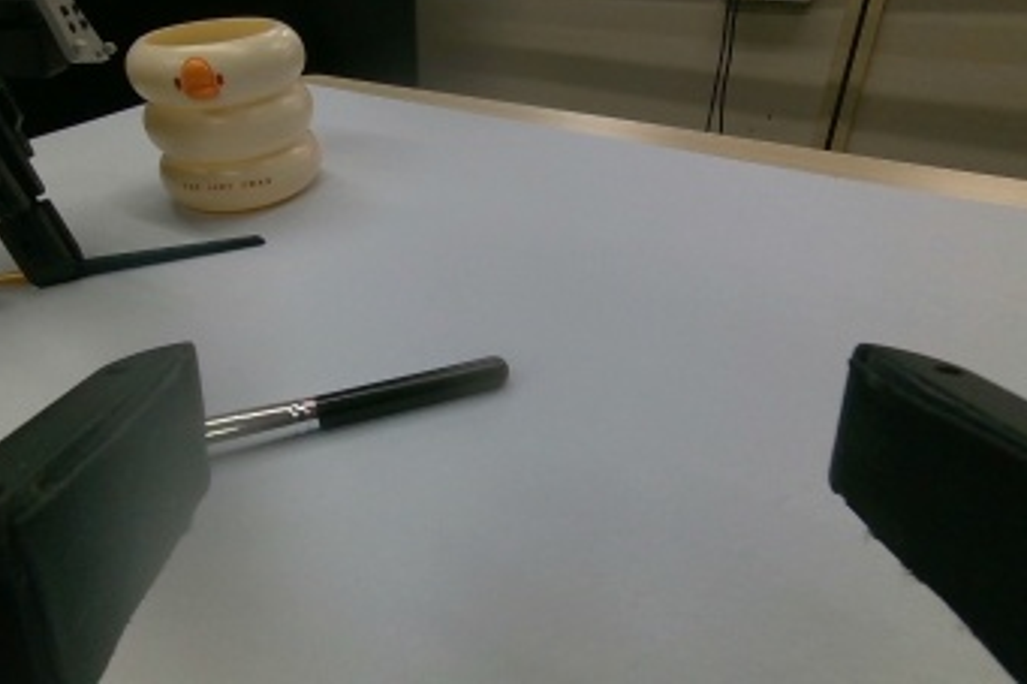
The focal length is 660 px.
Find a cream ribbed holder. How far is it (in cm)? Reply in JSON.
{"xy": [215, 70], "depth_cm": 34.8}
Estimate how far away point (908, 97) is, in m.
1.240
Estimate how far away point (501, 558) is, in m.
0.190
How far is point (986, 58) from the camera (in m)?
1.151
